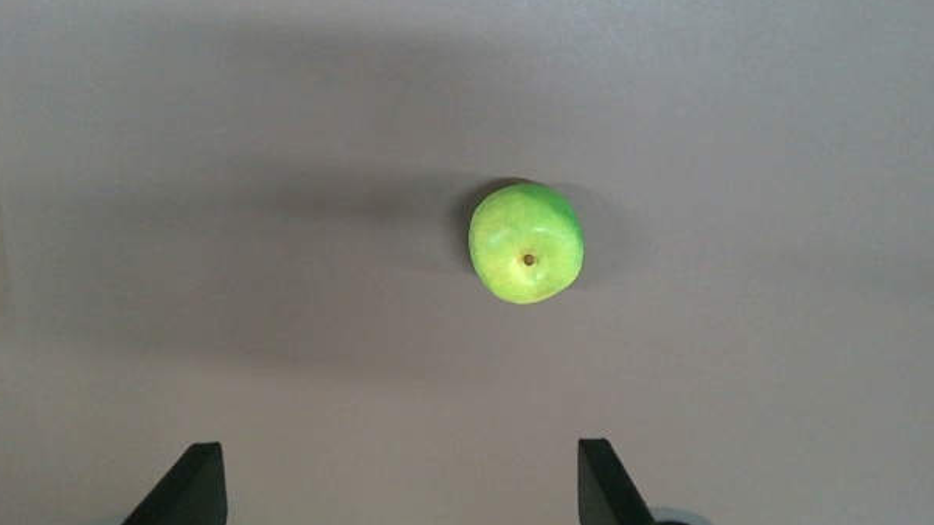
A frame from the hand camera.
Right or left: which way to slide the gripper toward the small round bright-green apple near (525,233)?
Right.
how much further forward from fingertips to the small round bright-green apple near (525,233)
Roughly 234 mm.
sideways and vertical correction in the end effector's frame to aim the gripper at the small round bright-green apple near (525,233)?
Right: 68 mm, up: 32 mm.
